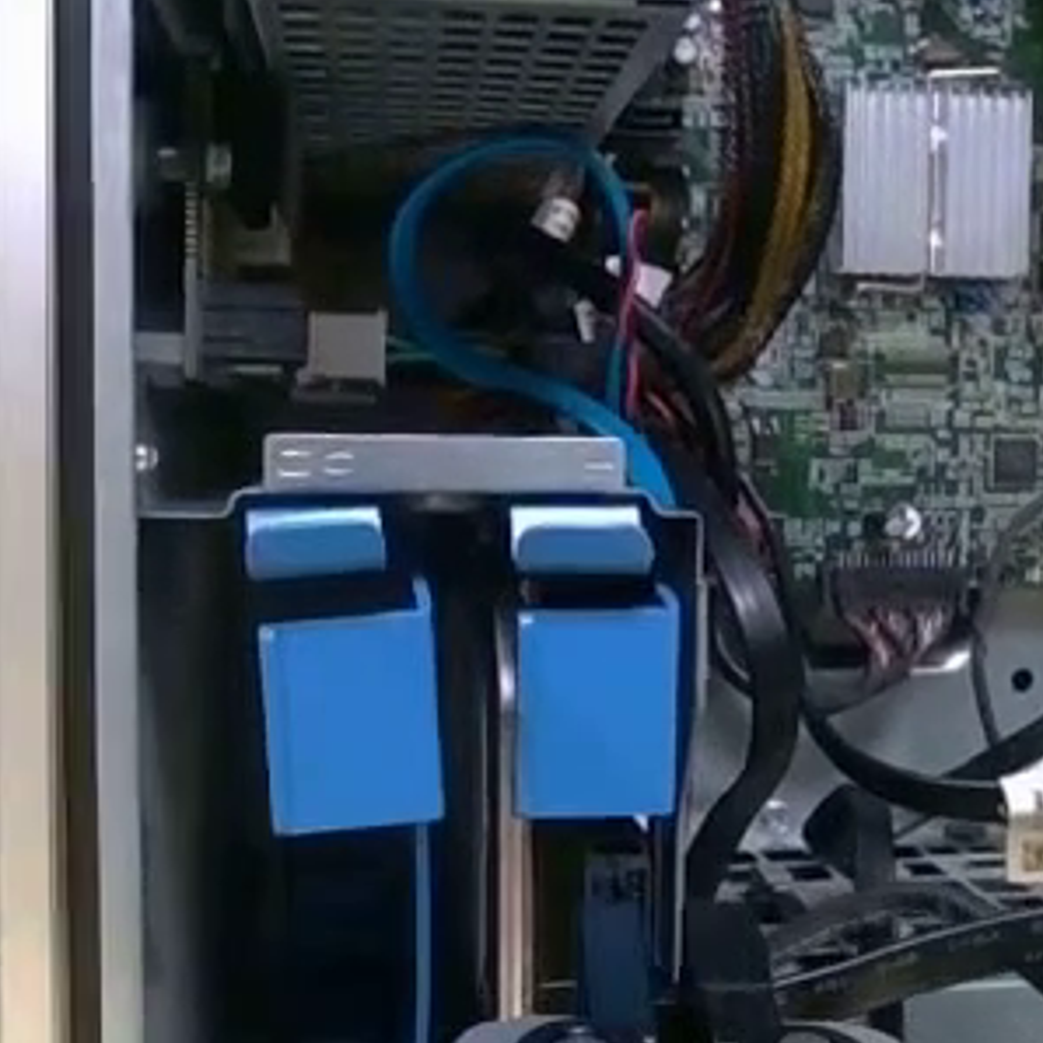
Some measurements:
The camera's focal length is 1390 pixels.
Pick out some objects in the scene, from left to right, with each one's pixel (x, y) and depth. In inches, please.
blue plastic drive caddy: [348, 698]; 6.6 in
blue cable: [421, 327]; 9.0 in

